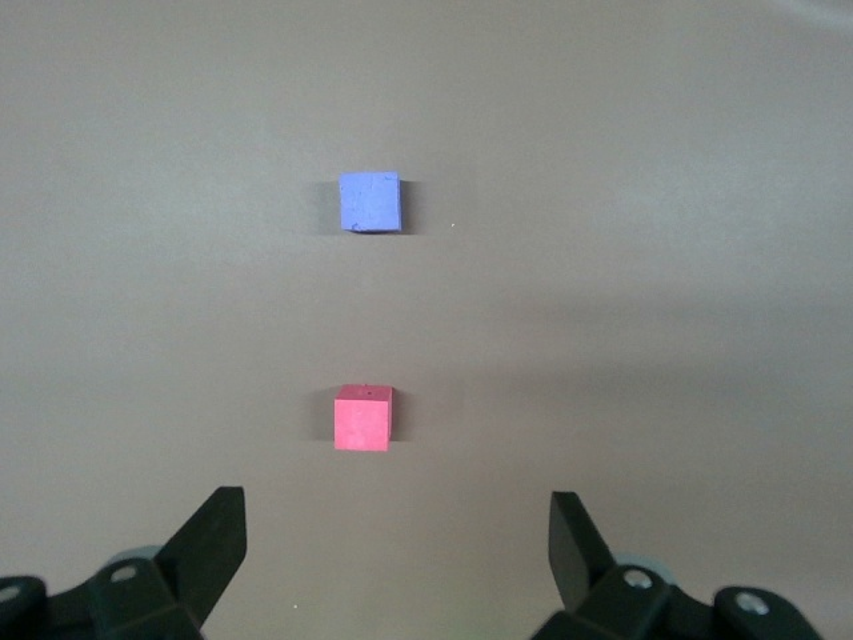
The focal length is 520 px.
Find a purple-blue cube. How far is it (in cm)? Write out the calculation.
Location: (368, 194)
Edges: (341, 204), (400, 200)
Apparent span = sqrt((400 - 341)^2 + (204 - 200)^2) = 59 px
Physical span ≈ 6.1 cm
Depth = focal length * physical span / apparent span = 520 * 6.1 / 59 = 53.8 cm
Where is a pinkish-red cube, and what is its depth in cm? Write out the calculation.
Location: (363, 406)
Edges: (361, 450), (364, 386)
Apparent span = sqrt((364 - 361)^2 + (450 - 386)^2) = 64 px
Physical span ≈ 7.4 cm
Depth = focal length * physical span / apparent span = 520 * 7.4 / 64 = 60.1 cm
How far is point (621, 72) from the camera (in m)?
0.58
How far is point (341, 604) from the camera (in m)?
0.68
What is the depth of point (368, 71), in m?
0.57
